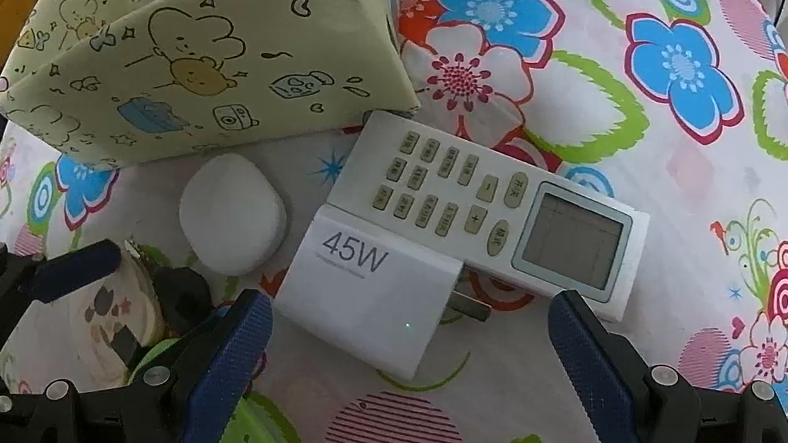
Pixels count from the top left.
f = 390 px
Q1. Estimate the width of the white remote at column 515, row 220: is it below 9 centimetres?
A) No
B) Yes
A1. B) Yes

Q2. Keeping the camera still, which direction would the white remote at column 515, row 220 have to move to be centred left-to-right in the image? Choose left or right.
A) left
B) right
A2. A) left

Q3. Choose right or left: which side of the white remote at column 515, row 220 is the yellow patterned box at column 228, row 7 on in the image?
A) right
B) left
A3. B) left

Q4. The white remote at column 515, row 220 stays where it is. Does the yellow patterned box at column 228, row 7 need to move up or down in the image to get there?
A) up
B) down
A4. B) down

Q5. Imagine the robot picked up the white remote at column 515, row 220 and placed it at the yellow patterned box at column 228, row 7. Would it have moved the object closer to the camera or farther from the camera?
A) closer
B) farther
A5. A) closer

